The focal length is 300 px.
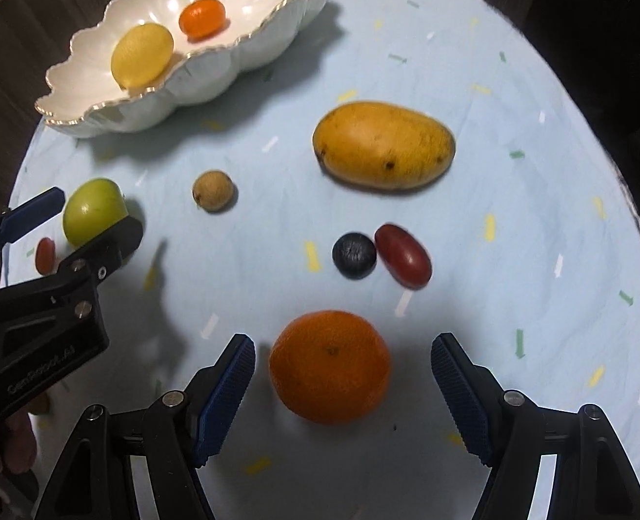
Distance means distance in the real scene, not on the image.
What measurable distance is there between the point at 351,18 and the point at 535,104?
0.18 meters

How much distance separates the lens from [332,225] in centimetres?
15.3

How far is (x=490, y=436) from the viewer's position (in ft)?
0.19

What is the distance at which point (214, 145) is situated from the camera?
7.01 inches

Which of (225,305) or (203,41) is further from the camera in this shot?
(203,41)

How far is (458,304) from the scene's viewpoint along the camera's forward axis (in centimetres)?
13.4

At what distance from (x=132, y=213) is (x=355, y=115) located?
0.15 meters

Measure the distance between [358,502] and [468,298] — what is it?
11.6 centimetres

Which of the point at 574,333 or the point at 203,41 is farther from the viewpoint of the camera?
the point at 203,41

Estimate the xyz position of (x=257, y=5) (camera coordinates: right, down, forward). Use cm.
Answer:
(-7.0, -25.9, 22.0)

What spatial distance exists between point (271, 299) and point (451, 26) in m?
0.28

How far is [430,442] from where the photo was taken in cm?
11.6

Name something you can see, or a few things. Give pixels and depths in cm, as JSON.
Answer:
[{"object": "cloth", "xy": [509, 263], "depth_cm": 13.6}, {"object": "small brown fruit", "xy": [212, 190], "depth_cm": 15.0}, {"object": "mango", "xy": [383, 145], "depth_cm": 13.0}, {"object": "blueberry", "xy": [354, 256], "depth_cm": 13.7}, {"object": "red grape", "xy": [403, 254], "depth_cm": 13.1}]

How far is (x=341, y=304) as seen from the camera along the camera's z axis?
14.1 cm

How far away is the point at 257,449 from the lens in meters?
0.12

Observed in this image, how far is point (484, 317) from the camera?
0.13 meters

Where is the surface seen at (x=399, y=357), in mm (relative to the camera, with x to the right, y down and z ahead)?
(36, 45, 131)

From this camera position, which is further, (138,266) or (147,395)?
(138,266)
